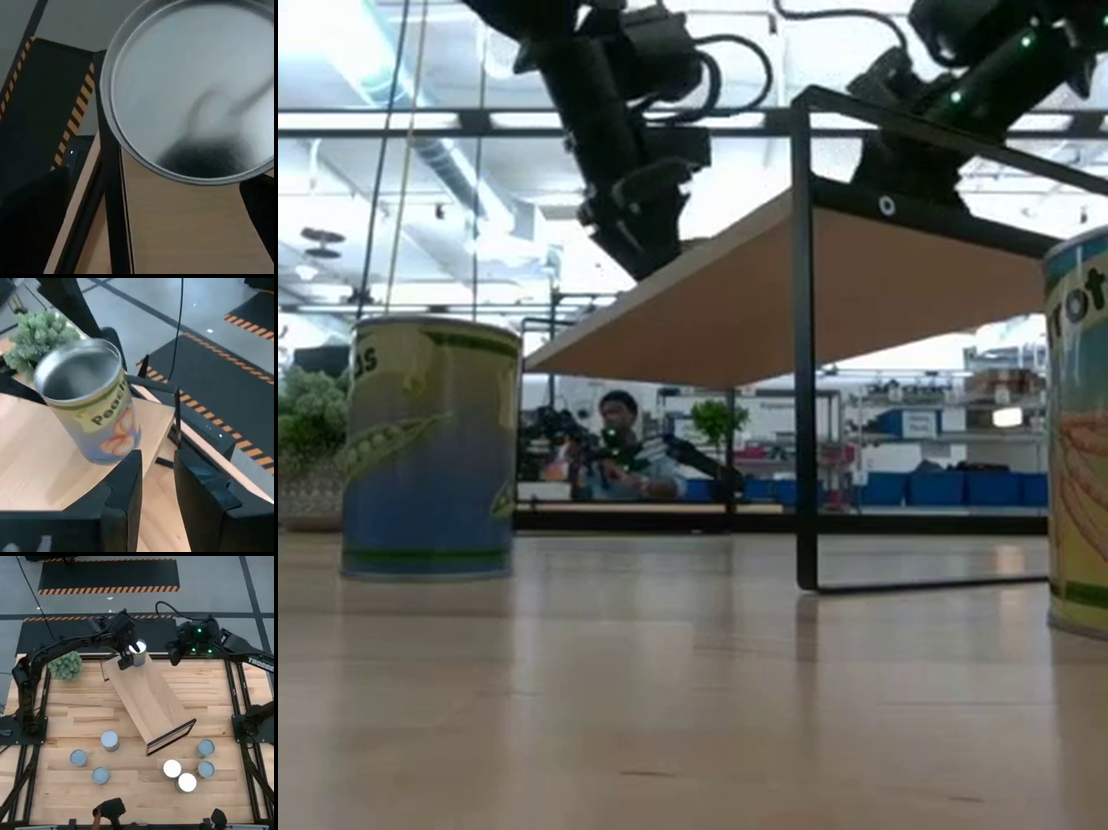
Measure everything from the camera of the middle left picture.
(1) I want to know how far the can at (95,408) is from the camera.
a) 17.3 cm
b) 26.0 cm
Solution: a) 17.3 cm
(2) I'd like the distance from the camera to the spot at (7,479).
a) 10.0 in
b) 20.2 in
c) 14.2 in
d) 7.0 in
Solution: a) 10.0 in
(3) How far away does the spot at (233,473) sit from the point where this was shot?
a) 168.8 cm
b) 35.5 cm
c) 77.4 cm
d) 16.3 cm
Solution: b) 35.5 cm
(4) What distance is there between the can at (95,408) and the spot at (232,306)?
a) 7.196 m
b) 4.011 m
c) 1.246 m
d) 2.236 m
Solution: d) 2.236 m
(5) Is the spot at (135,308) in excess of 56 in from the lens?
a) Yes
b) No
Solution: a) Yes
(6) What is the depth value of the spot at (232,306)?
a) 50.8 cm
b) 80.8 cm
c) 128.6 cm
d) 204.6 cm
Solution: d) 204.6 cm
